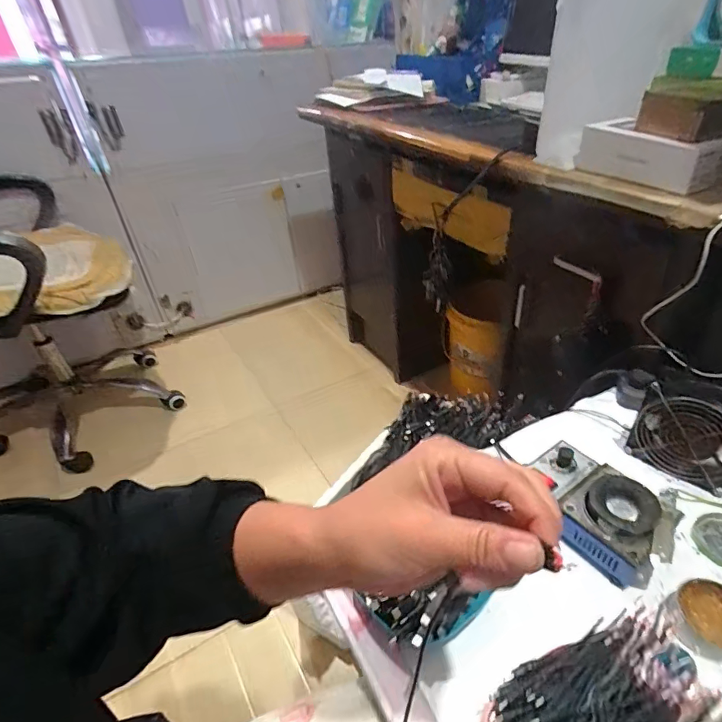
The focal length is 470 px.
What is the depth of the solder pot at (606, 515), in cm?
50.1
